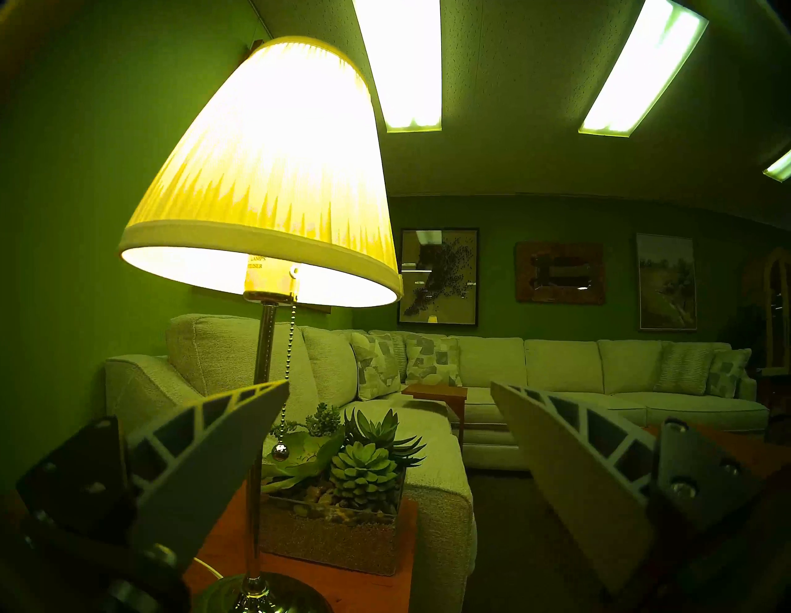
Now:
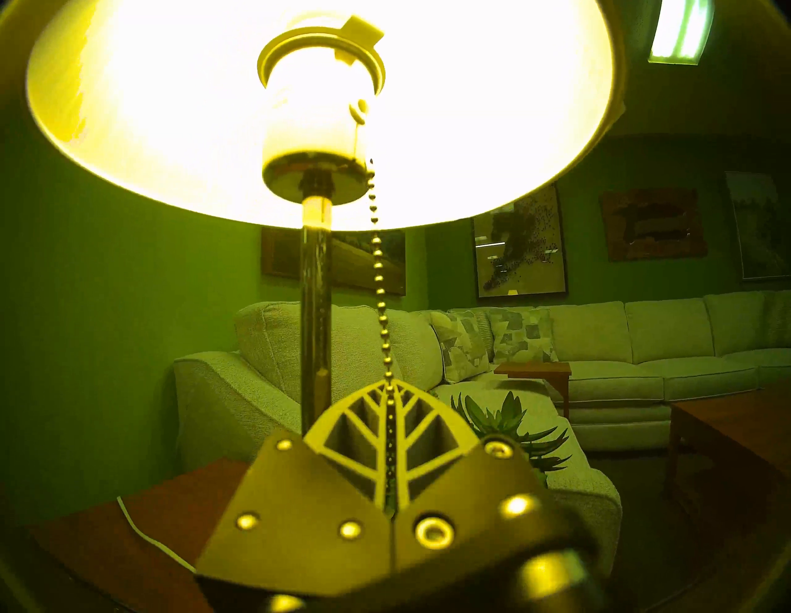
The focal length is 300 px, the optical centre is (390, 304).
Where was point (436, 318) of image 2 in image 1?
[355, 338]
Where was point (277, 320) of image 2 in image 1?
[207, 333]
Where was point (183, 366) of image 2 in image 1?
[114, 365]
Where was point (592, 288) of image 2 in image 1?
[498, 323]
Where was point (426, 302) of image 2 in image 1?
[350, 321]
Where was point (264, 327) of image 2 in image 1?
[194, 338]
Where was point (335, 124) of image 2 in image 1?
[282, 284]
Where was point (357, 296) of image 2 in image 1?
[283, 310]
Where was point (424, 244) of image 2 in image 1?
hidden
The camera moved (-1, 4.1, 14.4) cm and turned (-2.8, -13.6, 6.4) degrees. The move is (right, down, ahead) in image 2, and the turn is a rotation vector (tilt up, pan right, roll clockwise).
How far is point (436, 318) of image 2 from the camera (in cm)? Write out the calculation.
In image 1: (355, 338)
Lens distortion: small
Without the rotation = (355, 338) rotated by (2.8, 13.6, -6.4) degrees = (430, 323)
Shift in x = 430 - 436 = -6 px, too small to triangulate
Estimated depth ~ 182.1 cm
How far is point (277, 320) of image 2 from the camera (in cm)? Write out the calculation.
In image 1: (207, 333)
Lens distortion: too large to triangulate
Estimated depth ~ 74.8 cm
